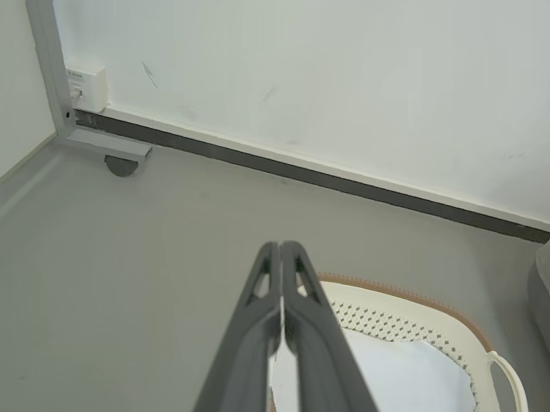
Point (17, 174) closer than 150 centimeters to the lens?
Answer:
Yes.
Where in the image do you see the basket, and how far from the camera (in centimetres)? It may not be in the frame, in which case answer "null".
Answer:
(421, 307), 48 centimeters
